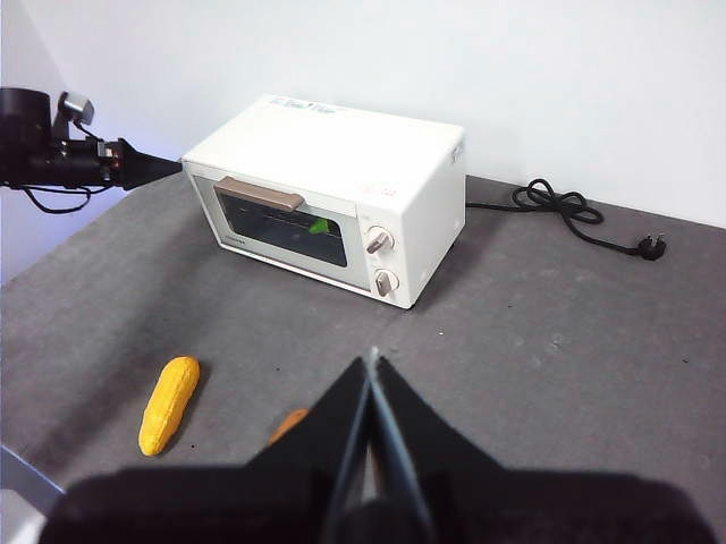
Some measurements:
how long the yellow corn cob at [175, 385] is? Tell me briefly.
It comes to about 0.129 meters.
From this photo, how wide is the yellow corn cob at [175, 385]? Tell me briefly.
Something like 0.045 meters.
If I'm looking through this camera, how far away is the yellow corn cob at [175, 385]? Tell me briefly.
I'd estimate 0.654 meters.
